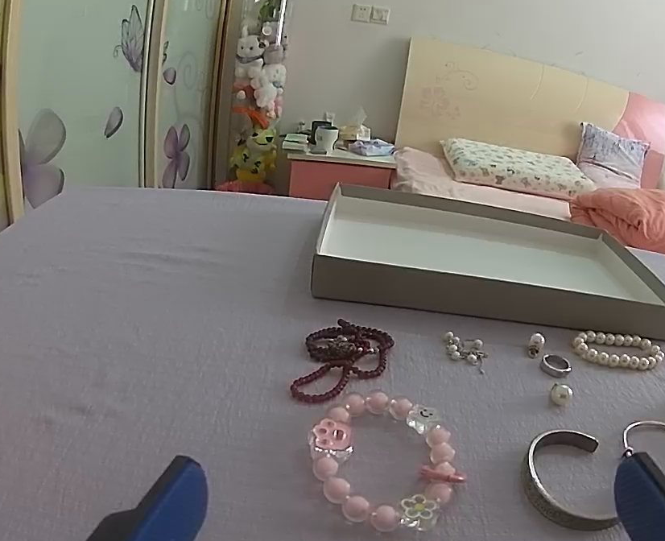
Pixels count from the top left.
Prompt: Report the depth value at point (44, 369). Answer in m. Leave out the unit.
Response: 0.27

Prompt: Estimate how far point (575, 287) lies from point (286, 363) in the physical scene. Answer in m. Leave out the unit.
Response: 0.30

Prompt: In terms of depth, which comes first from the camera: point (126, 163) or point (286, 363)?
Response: point (286, 363)

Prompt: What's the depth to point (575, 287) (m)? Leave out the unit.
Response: 0.44

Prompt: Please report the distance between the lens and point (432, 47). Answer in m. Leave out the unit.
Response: 2.15

